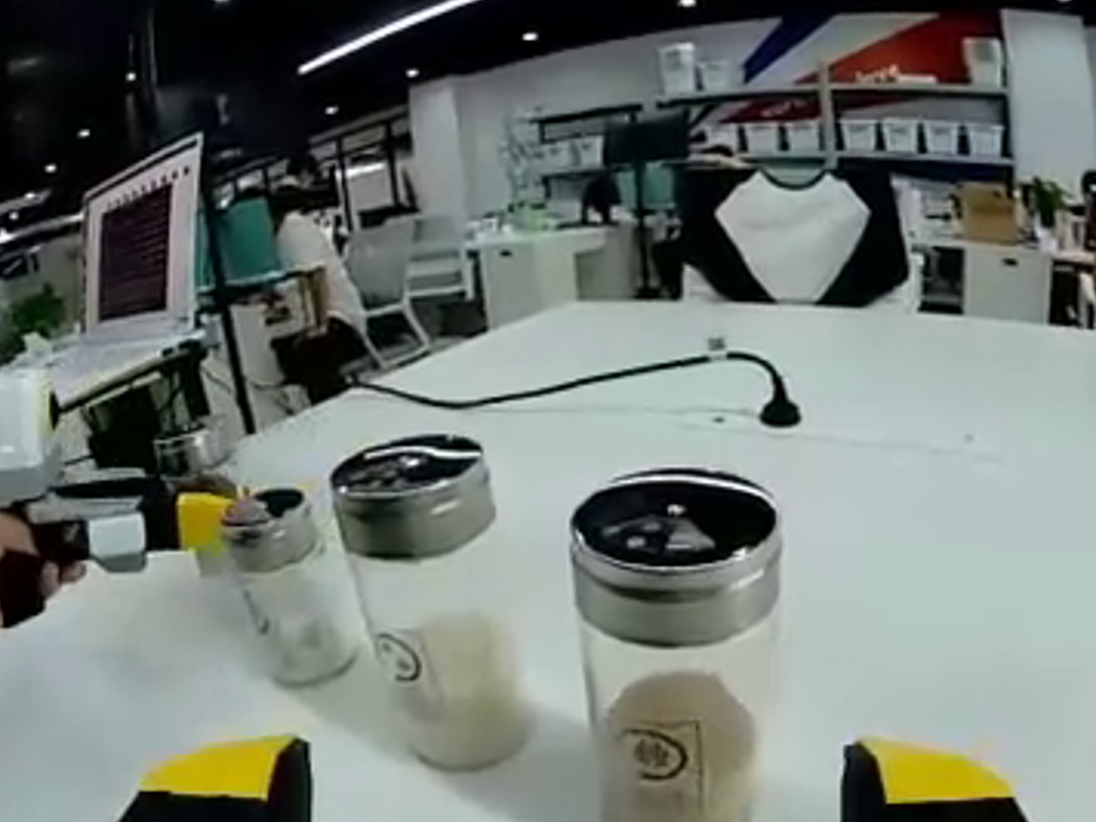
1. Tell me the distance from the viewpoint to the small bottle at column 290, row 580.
10.3 inches
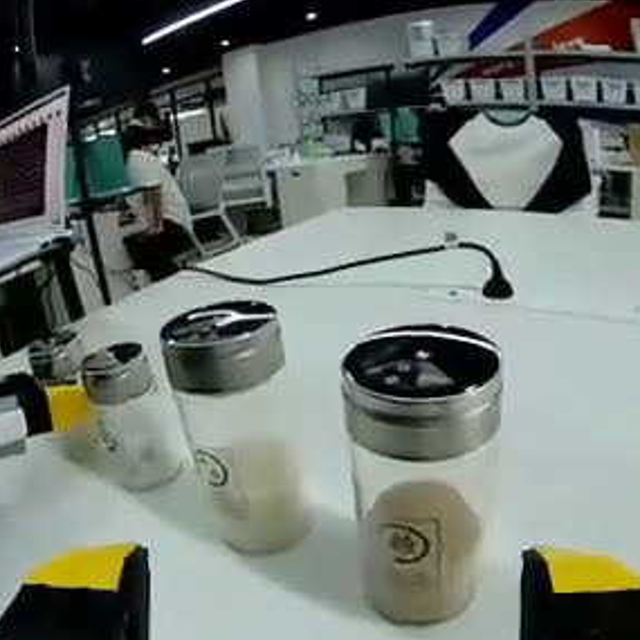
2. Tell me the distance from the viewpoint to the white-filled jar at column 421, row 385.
5.5 inches
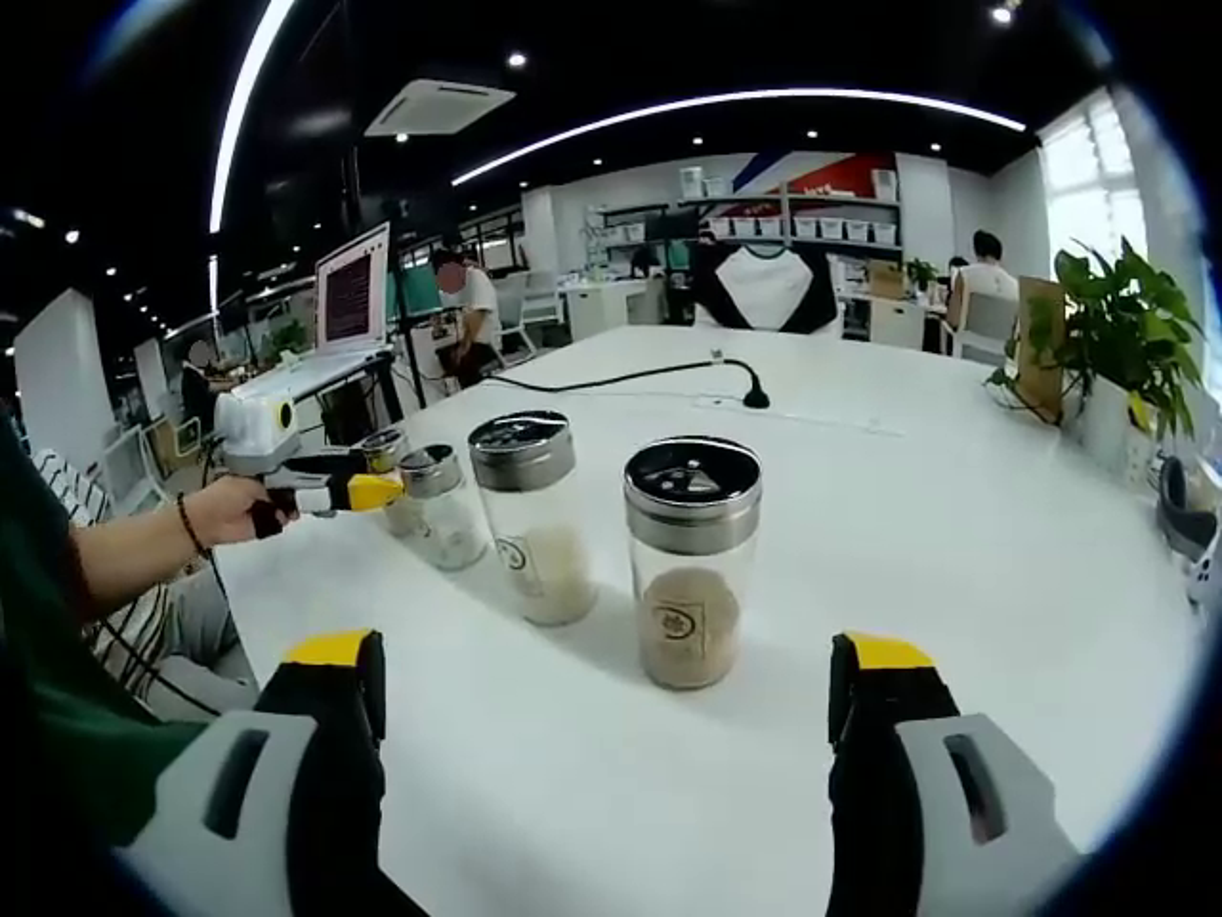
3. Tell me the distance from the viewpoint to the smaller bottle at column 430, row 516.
10.3 inches
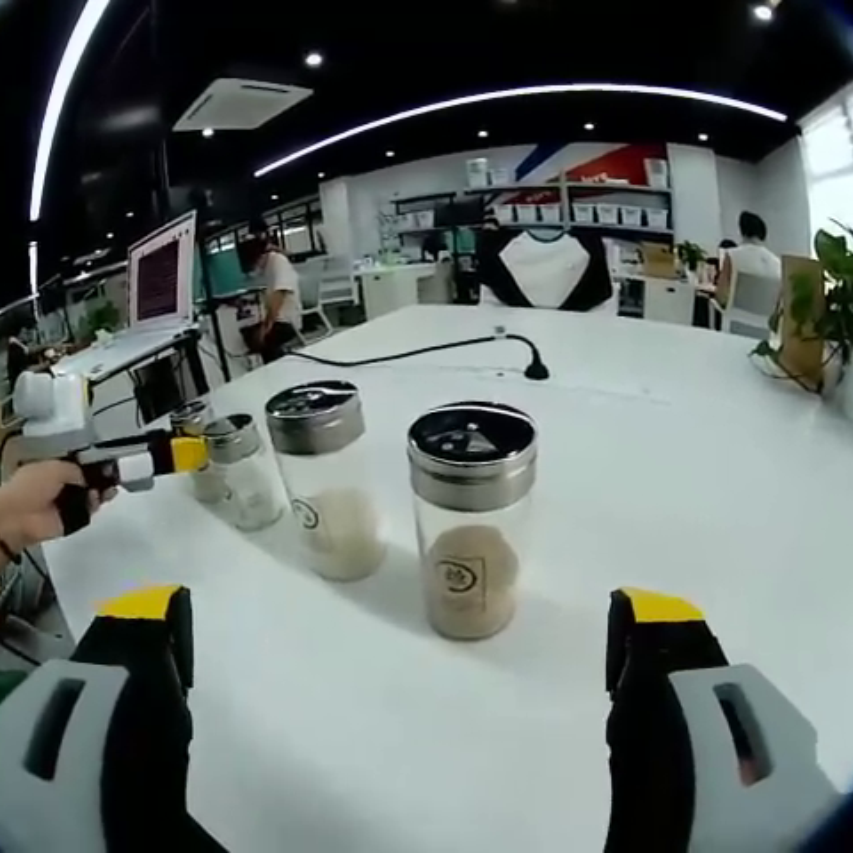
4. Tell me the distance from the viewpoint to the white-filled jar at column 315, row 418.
7.2 inches
